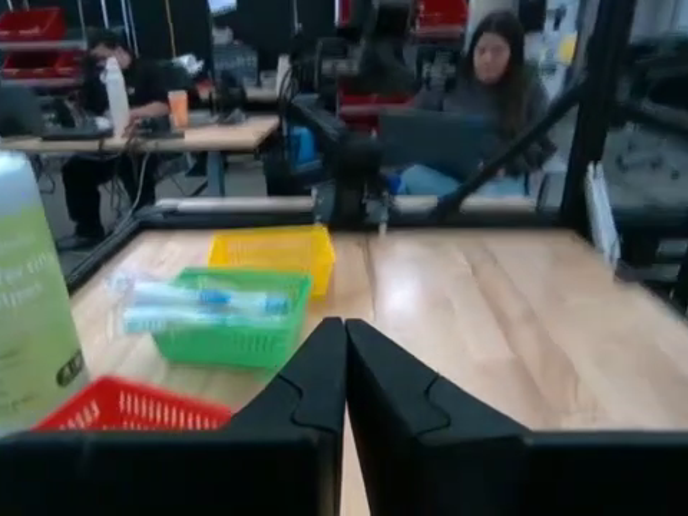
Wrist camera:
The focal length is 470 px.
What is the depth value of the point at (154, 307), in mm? 415 mm
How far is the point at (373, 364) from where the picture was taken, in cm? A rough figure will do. 8 cm
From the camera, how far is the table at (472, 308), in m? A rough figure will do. 0.55 m
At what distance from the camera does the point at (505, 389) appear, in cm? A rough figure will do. 43 cm
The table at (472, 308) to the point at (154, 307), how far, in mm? 353 mm
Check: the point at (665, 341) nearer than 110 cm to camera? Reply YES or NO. YES
